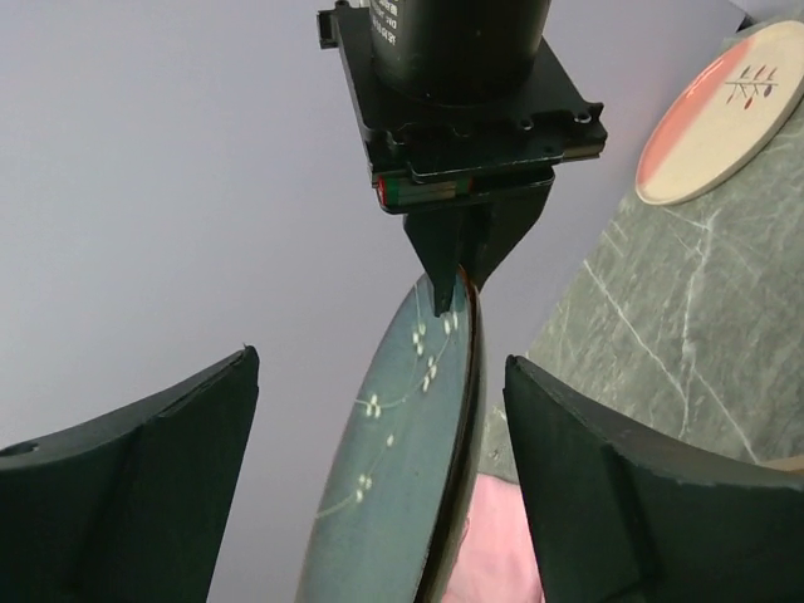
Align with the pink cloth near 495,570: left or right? right
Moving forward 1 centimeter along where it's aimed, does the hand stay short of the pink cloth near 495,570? yes
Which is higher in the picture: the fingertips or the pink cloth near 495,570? the fingertips
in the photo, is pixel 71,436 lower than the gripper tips yes
